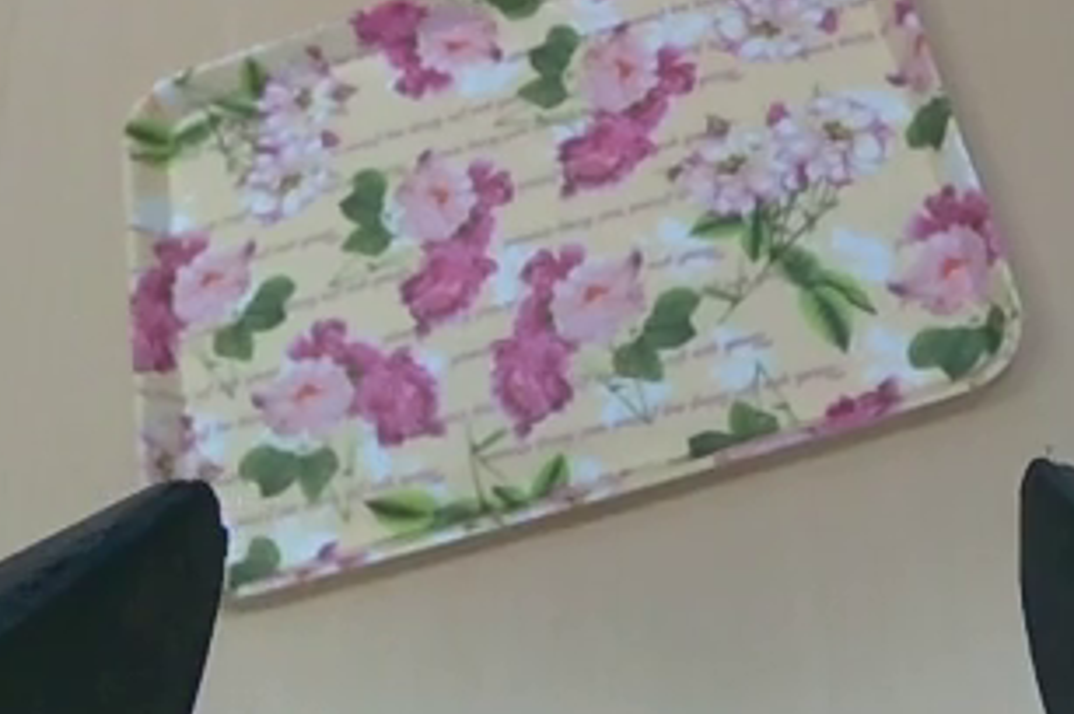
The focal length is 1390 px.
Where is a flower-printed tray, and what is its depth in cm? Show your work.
Position in the image: (599, 218)
Edge pixels: (136, 374), (947, 107)
Size in pixels = sqrt((947 - 136)^2 + (374 - 107)^2) = 854 px
True size ≈ 29.6 cm
Depth = focal length * true size / size in pixels = 1390 * 29.6 / 854 = 48.2 cm
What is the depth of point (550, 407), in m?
0.46
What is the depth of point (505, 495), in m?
0.45
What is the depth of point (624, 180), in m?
0.48
